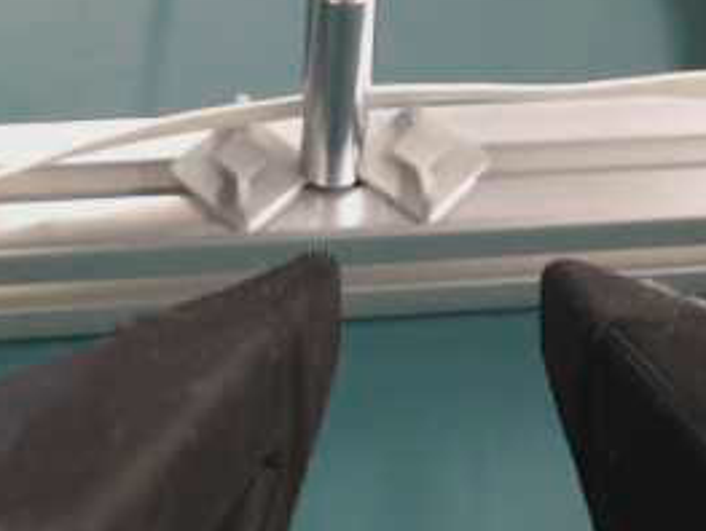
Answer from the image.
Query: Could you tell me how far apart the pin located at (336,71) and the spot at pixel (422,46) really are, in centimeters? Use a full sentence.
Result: Measured in 3D, the distance from the pin located at (336,71) to the spot at pixel (422,46) is 8.9 centimeters.
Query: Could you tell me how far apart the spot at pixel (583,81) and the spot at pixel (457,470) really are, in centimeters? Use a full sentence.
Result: Measured in 3D, the distance from the spot at pixel (583,81) to the spot at pixel (457,470) is 10.1 centimeters.
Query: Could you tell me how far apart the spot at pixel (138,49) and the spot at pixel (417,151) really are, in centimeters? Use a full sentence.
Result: Measured in 3D, the distance from the spot at pixel (138,49) to the spot at pixel (417,151) is 8.2 centimeters.
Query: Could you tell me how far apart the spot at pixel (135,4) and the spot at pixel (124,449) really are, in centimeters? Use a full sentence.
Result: Measured in 3D, the distance from the spot at pixel (135,4) to the spot at pixel (124,449) is 30.2 centimeters.
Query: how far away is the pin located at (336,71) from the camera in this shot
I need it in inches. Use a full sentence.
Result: The range from the camera to the pin located at (336,71) is 11.5 inches.
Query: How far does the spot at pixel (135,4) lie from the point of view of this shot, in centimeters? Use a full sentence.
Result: Measured from the camera, the spot at pixel (135,4) is 38.0 centimeters away.
